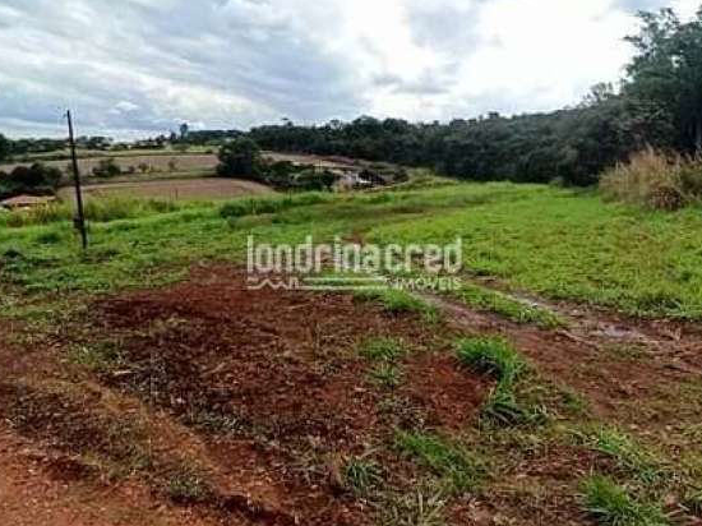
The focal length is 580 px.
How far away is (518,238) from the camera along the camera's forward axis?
863cm

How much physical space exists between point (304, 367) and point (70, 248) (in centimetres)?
636

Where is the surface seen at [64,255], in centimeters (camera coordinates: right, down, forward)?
(-377, -9, 768)

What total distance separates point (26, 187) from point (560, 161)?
20018 mm

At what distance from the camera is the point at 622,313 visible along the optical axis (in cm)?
469

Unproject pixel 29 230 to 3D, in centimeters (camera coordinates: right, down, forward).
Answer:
(-568, -58, 1034)

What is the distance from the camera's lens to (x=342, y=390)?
3.13 metres

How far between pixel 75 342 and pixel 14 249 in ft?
16.5

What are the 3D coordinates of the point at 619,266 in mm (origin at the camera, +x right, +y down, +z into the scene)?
(2855, 33, 6175)

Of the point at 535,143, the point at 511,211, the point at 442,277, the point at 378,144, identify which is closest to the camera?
the point at 442,277

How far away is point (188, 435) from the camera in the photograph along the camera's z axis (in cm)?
271

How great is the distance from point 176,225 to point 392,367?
892cm

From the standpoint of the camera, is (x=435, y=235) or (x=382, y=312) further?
(x=435, y=235)

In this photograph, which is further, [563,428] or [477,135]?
[477,135]

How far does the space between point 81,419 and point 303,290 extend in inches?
111

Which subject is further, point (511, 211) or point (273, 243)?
point (511, 211)

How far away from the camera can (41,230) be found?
10.1 metres

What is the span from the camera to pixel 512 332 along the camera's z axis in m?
4.25

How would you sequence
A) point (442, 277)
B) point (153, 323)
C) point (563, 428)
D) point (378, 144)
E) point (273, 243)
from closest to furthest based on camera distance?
point (563, 428) < point (153, 323) < point (442, 277) < point (273, 243) < point (378, 144)

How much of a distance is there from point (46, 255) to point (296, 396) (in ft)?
19.7

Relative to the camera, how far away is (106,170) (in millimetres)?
23254

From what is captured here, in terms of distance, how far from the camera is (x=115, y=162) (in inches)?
975

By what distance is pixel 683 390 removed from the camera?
10.6ft
